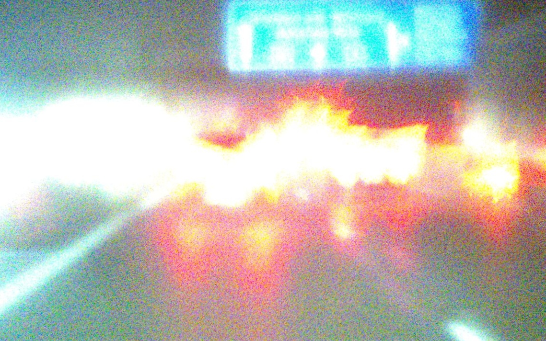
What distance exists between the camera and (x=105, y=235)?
973 inches

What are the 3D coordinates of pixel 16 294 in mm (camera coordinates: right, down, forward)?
(-2451, 1177, 15709)

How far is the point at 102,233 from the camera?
82.5 feet

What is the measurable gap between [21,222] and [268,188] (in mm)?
6822

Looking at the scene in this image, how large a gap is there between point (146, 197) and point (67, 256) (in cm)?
825

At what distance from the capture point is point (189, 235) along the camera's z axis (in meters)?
28.3

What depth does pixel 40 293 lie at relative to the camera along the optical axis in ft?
51.6

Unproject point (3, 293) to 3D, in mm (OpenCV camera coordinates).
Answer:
(-2557, 1161, 15607)

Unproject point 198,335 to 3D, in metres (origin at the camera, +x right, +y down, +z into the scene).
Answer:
(-0.57, 1.25, 12.56)

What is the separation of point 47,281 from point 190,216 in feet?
37.4

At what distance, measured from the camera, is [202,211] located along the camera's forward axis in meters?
28.4

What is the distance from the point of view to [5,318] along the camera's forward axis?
1397cm

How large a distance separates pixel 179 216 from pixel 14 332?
50.6ft

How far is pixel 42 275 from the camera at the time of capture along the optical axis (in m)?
17.6

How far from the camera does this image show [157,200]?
28364 mm

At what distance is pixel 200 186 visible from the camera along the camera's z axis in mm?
28420

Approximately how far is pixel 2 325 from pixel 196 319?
1639mm

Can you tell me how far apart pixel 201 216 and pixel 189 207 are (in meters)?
0.27
